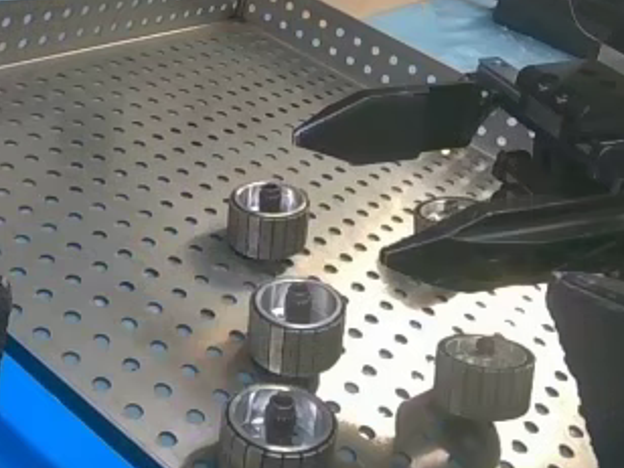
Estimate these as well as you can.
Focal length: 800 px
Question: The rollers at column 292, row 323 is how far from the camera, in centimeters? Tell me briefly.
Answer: Roughly 30.7 cm from the viewpoint.

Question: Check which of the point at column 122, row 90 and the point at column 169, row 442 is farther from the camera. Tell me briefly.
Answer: That's the point at column 122, row 90.

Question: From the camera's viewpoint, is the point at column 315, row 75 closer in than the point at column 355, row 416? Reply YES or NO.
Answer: NO

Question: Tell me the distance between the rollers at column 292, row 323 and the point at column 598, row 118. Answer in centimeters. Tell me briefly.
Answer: It comes to 12.7 cm.

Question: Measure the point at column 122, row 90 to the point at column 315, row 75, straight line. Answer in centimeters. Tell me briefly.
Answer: Around 15.9 cm.

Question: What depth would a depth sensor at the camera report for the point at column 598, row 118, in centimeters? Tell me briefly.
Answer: Maybe 27.1 cm.

